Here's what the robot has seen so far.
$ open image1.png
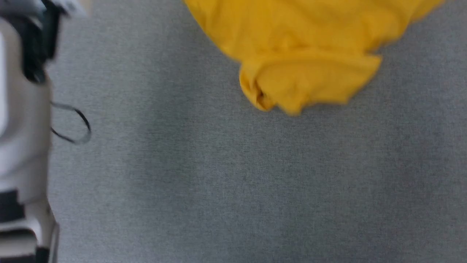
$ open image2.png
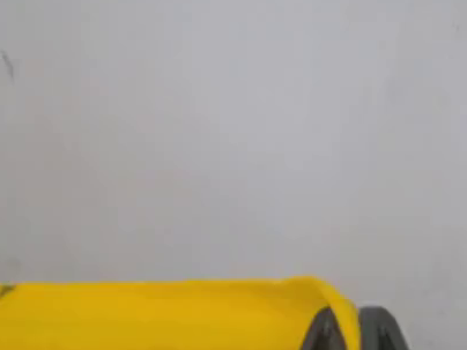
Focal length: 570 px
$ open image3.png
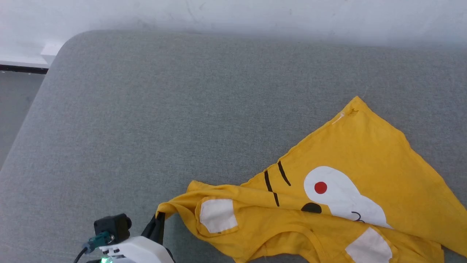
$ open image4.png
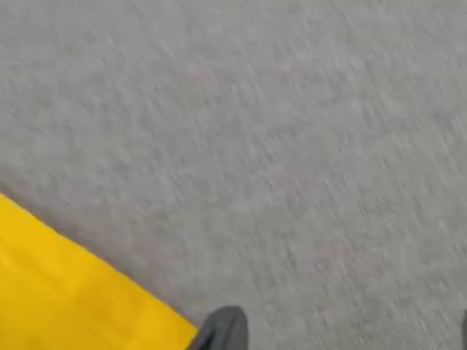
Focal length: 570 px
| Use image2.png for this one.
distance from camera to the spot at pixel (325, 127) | 33.8 centimeters |
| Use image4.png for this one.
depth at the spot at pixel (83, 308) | 17.2 centimeters |
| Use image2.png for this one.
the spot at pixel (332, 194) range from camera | 36.7 centimeters |
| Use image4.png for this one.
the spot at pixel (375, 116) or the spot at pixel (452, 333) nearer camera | The spot at pixel (452, 333) |
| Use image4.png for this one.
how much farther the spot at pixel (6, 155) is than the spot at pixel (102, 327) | 4.4 centimeters |
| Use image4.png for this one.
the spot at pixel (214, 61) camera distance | 22.3 centimeters |
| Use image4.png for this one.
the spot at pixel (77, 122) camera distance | 21.6 centimeters |
